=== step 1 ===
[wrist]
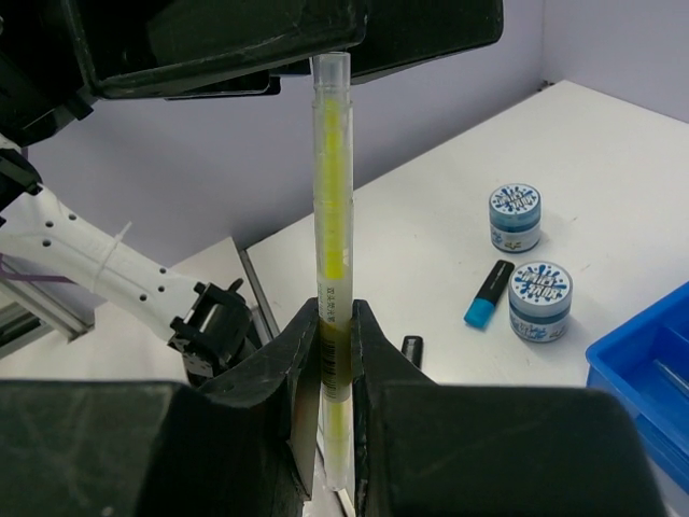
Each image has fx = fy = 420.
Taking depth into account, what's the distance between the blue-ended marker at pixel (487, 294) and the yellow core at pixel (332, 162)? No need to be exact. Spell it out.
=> Forty-six centimetres.
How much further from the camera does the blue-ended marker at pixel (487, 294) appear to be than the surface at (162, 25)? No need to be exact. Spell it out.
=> Forty-one centimetres.
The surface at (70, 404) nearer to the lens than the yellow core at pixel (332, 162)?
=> Yes.
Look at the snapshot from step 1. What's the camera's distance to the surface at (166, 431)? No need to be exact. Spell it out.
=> Four centimetres.
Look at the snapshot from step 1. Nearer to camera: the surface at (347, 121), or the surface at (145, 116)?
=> The surface at (347, 121).
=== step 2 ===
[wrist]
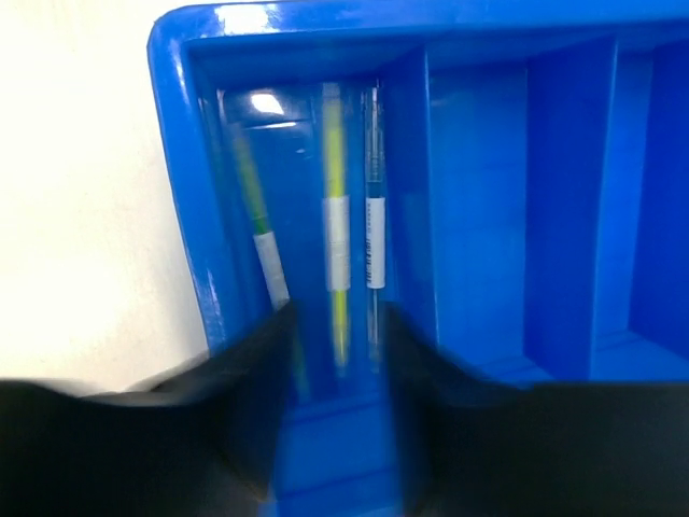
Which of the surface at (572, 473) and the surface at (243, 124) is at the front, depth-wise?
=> The surface at (572, 473).
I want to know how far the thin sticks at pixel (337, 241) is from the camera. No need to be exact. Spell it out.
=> Twenty-two centimetres.
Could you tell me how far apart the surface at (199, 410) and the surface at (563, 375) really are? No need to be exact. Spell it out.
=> Twenty-two centimetres.
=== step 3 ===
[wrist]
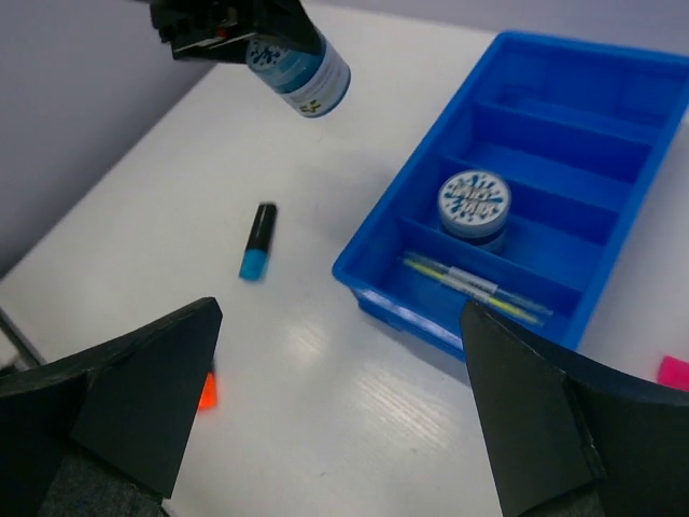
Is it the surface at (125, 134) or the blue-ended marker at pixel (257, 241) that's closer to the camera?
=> The blue-ended marker at pixel (257, 241).
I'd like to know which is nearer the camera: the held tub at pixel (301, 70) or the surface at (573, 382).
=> The surface at (573, 382).
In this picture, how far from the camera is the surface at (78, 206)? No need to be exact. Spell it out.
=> Sixty-four centimetres.
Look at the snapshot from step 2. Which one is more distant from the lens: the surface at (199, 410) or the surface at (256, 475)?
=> The surface at (256, 475).
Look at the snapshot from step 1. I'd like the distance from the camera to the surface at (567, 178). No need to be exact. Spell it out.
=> Sixty-four centimetres.
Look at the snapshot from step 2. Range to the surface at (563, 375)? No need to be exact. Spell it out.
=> Twenty-three centimetres.
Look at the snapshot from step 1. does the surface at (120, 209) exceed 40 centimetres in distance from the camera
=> Yes.
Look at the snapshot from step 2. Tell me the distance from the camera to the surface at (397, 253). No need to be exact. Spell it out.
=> Twenty-two centimetres.
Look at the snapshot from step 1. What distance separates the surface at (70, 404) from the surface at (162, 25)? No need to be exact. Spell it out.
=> Eleven centimetres.
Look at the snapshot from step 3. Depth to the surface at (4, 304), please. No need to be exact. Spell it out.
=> Fifty-eight centimetres.
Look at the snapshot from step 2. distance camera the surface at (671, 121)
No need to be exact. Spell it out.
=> Twenty-three centimetres.
